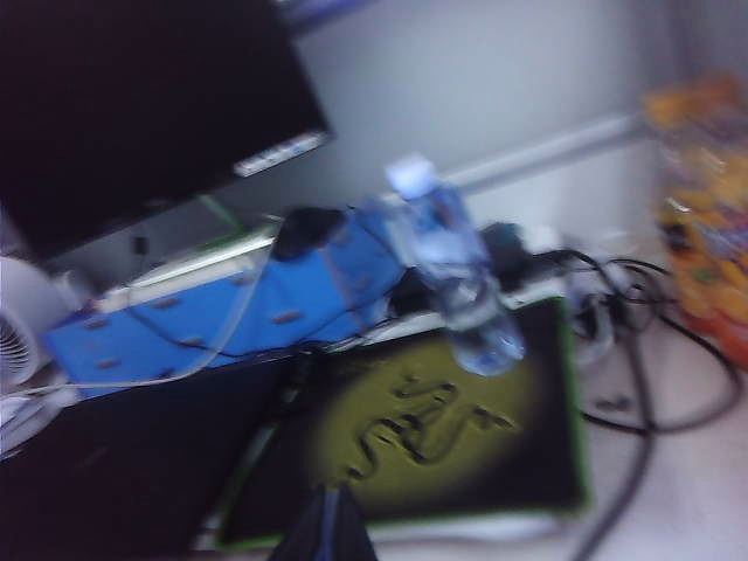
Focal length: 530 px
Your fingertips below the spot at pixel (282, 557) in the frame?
no
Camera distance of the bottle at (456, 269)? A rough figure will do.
41 cm
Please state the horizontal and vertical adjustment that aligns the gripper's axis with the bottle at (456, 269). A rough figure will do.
right 6 cm / down 13 cm
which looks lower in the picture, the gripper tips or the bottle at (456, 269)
the gripper tips
